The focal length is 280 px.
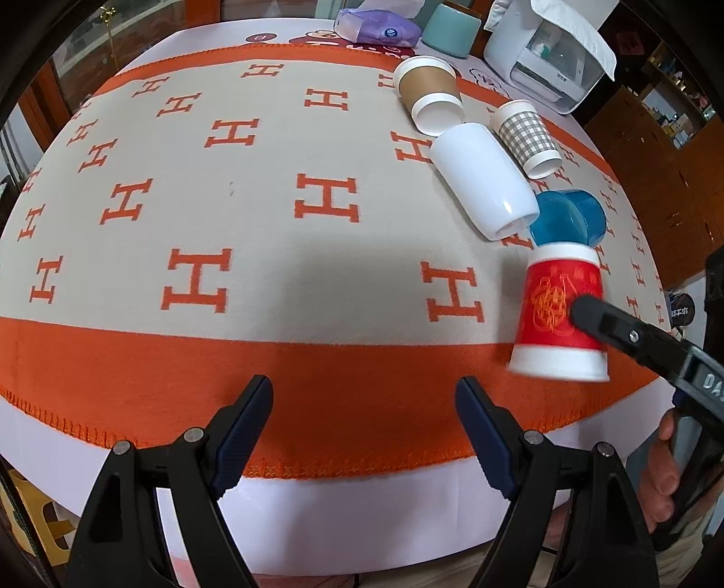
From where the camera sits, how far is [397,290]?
0.180 metres

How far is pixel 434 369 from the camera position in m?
0.169

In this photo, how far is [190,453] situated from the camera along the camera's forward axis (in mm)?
62

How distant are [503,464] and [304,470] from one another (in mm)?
110

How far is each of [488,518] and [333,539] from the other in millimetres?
113

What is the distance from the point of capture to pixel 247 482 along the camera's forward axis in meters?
0.124

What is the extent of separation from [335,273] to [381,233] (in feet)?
0.152

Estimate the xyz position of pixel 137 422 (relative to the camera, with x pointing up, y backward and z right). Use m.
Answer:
(-0.069, -0.117, -0.134)

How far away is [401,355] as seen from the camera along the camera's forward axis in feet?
0.548

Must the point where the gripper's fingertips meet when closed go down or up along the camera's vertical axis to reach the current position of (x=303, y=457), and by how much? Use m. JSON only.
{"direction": "down", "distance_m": 0.049}

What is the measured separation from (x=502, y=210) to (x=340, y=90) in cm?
23.0

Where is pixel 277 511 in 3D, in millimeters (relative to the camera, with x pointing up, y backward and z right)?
(-117, -122, -47)

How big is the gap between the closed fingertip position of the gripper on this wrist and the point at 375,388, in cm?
3.1

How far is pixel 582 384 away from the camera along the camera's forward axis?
0.635 ft

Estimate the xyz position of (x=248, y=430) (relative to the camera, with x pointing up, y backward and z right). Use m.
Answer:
(-0.044, -0.085, -0.039)

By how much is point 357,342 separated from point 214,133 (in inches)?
8.82

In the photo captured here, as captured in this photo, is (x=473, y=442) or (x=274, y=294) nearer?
(x=473, y=442)

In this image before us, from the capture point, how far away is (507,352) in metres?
0.185

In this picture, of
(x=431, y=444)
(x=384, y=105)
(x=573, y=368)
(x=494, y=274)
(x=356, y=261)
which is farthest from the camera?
(x=384, y=105)

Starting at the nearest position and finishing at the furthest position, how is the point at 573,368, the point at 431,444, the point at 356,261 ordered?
the point at 573,368 < the point at 431,444 < the point at 356,261

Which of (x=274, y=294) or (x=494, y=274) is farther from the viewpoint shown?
(x=494, y=274)

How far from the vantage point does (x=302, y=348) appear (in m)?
0.156

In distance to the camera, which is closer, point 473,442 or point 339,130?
point 473,442

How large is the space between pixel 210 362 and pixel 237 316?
32 millimetres

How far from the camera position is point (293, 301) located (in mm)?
163

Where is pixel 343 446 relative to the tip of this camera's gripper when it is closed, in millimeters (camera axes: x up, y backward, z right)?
(-43, -12, -10)

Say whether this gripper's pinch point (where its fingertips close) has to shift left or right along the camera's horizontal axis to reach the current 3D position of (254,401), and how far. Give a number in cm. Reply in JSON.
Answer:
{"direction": "left", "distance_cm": 3.9}
